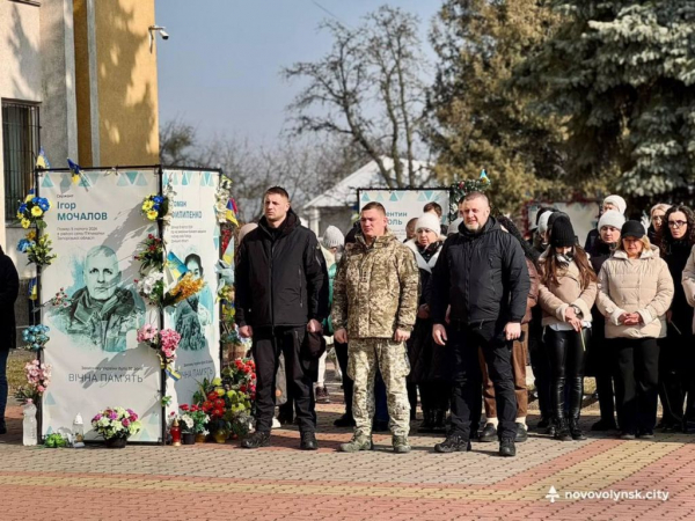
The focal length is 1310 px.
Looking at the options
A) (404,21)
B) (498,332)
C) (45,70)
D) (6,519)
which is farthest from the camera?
(404,21)

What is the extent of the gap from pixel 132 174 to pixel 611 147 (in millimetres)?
22918

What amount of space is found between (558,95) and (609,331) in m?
20.3

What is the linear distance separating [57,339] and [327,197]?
4806 centimetres

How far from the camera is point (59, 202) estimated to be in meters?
12.4

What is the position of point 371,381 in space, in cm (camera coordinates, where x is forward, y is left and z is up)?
(1163, -21, -107)

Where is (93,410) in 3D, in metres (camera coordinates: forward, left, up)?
(12.34, 2.39, -1.41)

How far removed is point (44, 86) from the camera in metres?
23.4

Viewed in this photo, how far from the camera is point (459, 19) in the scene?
56.3 m

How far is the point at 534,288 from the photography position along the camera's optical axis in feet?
39.4

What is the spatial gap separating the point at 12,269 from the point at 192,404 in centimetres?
266

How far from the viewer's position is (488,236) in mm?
11305

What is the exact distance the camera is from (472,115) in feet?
177

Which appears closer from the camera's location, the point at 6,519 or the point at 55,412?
the point at 6,519

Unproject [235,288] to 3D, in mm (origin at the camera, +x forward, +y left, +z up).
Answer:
(12023, 1024, -260)

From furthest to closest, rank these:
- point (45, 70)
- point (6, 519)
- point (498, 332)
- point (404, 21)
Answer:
1. point (404, 21)
2. point (45, 70)
3. point (498, 332)
4. point (6, 519)

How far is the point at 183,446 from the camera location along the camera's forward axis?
480 inches

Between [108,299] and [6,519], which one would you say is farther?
[108,299]

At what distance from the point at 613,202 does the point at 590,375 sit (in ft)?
6.26

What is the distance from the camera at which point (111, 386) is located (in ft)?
40.3

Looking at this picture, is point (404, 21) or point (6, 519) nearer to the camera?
point (6, 519)

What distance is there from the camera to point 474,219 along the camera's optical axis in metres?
11.3

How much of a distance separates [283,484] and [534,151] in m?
43.5
